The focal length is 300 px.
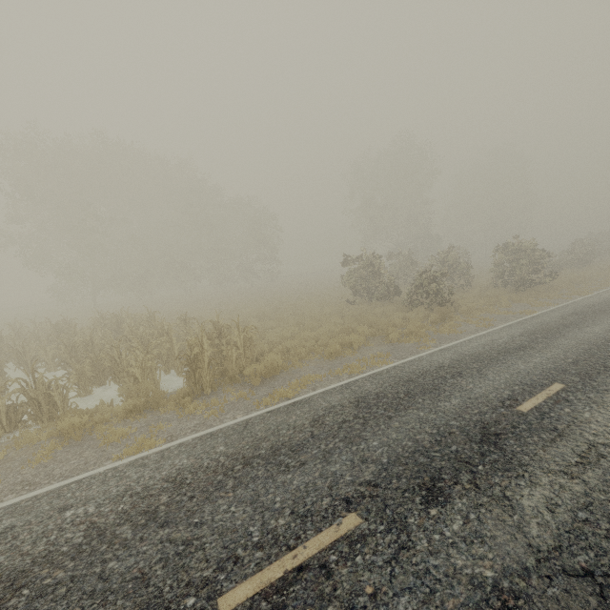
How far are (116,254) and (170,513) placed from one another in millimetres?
33519

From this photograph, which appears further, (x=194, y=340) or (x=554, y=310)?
(x=554, y=310)

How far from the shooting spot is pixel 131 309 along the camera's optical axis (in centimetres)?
2838

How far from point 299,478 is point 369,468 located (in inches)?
42.4

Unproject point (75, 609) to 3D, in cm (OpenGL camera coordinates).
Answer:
(-232, -308, -308)

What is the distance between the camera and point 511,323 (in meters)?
12.4

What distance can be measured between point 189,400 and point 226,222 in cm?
3358

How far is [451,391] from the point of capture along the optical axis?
6.94 metres

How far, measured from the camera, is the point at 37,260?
2809 cm

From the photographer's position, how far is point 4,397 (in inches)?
316

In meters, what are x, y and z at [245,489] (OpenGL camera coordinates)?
(-0.88, -2.73, -4.52)

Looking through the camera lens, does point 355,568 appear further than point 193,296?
No

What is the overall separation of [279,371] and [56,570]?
6470 mm

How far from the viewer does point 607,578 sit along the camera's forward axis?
294cm

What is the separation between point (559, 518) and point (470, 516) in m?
0.98

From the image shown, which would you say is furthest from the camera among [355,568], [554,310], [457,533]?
[554,310]

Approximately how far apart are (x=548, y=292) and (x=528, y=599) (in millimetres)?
20925

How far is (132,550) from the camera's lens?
12.1 ft

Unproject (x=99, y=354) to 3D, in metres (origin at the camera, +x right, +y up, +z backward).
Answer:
(-7.52, -1.80, -11.16)

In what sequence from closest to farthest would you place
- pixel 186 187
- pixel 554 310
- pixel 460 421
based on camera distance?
pixel 460 421
pixel 554 310
pixel 186 187

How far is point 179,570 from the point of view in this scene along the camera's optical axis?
3381 millimetres

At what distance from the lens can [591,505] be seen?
12.2 ft

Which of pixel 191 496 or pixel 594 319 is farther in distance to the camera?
pixel 594 319
